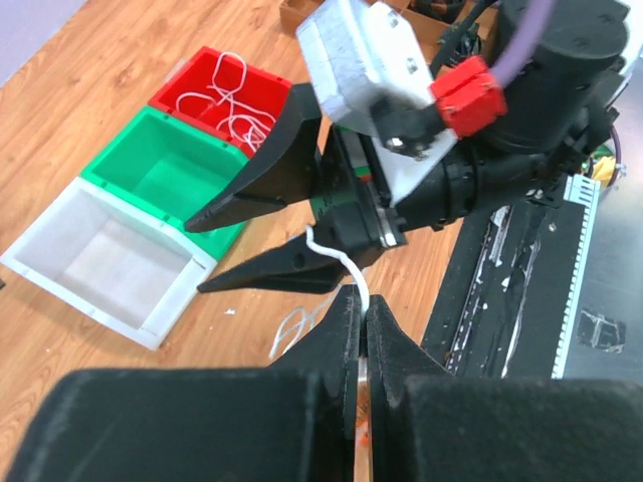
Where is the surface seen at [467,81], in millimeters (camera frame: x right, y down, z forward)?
(54, -59, 156)

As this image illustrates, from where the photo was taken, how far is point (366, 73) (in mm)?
137

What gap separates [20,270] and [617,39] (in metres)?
0.550

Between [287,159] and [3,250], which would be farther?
[3,250]

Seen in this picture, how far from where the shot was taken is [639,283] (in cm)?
51.9

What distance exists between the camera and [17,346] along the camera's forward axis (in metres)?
0.529

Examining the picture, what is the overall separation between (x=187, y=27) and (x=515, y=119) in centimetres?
69.0

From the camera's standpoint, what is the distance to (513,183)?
0.233 meters

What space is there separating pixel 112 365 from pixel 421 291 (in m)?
0.371

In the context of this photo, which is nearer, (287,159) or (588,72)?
(588,72)

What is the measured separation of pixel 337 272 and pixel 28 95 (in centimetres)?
66.0

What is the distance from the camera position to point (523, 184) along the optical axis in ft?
0.779

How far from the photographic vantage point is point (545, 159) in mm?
232

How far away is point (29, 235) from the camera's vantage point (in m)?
0.498

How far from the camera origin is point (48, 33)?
72.8 cm

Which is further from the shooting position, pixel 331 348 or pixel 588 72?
pixel 588 72

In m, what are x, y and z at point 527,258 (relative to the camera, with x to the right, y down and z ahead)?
(0.269, 0.023, 0.540)

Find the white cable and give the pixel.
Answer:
(362, 284)
